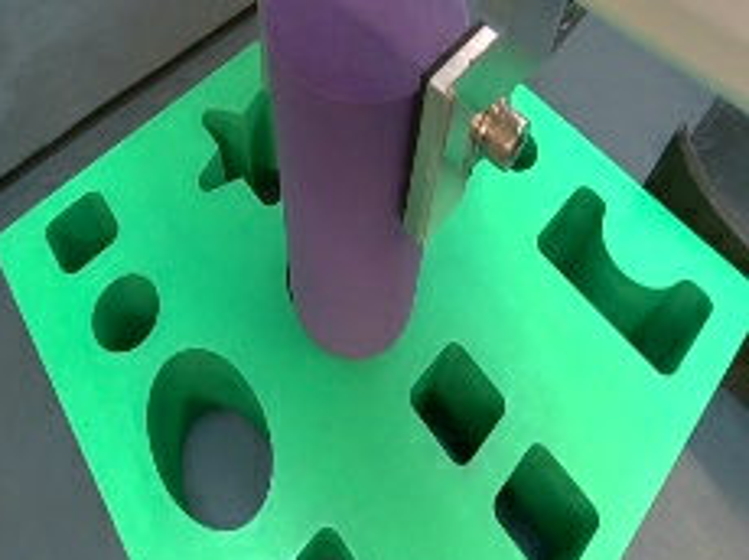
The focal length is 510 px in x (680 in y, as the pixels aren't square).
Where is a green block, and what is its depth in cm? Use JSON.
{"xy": [477, 483], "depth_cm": 17.4}
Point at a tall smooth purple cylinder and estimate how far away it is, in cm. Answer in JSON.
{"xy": [353, 24], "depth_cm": 11.9}
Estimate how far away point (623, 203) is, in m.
0.22
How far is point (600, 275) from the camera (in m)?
0.22
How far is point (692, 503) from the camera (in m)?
0.22
